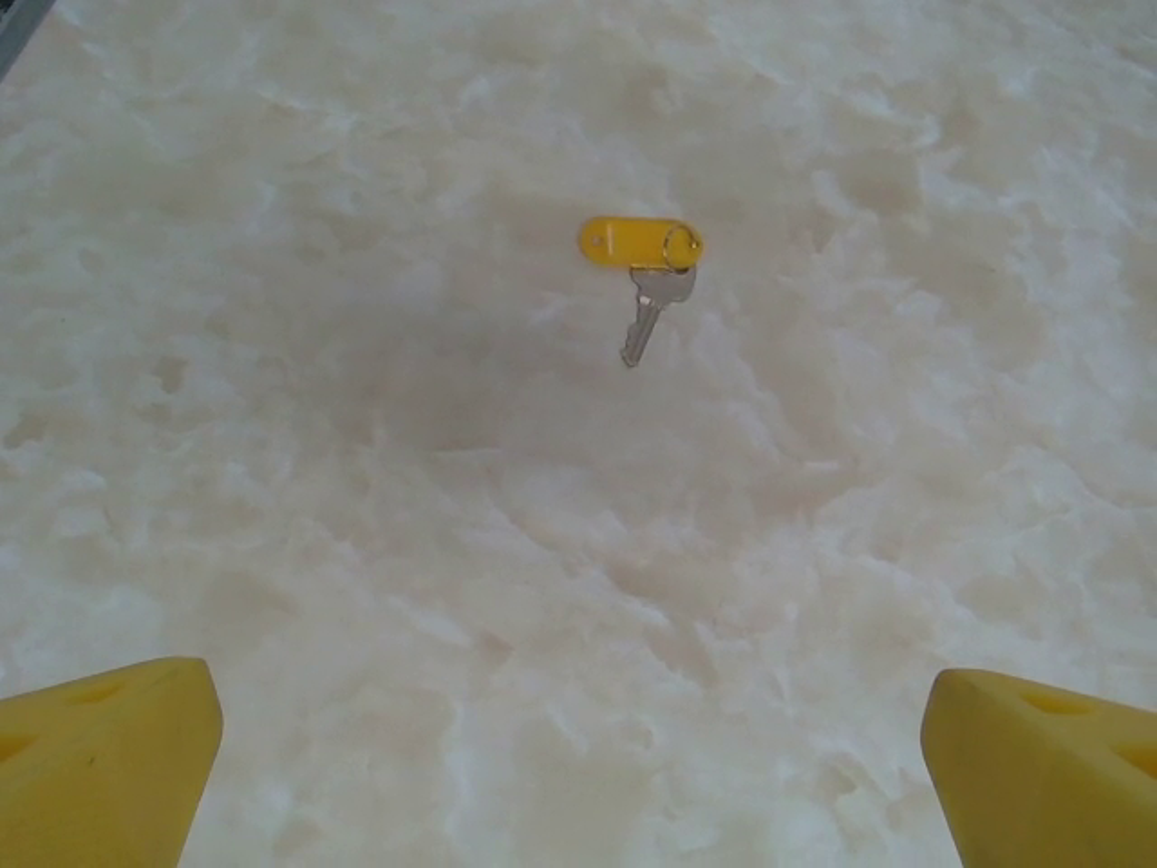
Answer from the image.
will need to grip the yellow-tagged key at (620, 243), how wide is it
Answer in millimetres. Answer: 20 millimetres
